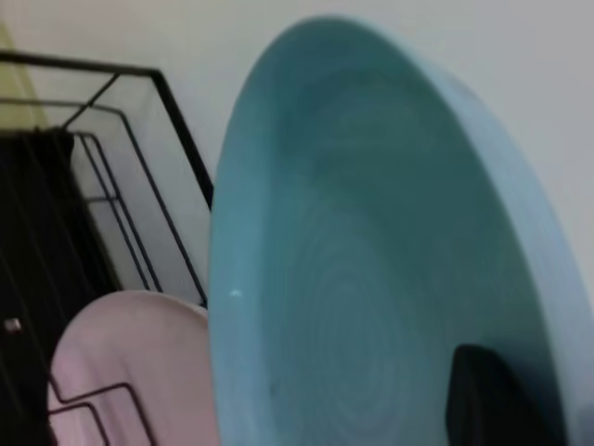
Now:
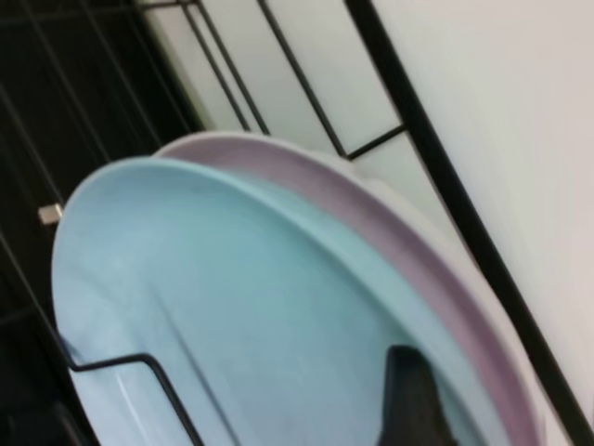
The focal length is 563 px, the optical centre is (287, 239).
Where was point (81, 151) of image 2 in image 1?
[28, 282]
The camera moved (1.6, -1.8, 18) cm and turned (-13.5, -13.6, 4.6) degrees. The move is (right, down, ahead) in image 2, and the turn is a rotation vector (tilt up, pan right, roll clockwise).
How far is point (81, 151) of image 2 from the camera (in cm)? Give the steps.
Match in image 1: (28, 282)
Lens distortion: small
Without the rotation = (28, 282) rotated by (13.5, 13.6, -4.6) degrees = (175, 164)
Shift in x = 175 − 81 = 94 px
Pixels from centre = 175 − 287 = -112 px
Depth = (focal length × move right − pixels from centre × move ahead) / shift = (563 × 1.6 − (-112) × 18) / 94 = (900.8 − (-2016)) / 94 = 2916.8 / 94 = 31.0 cm
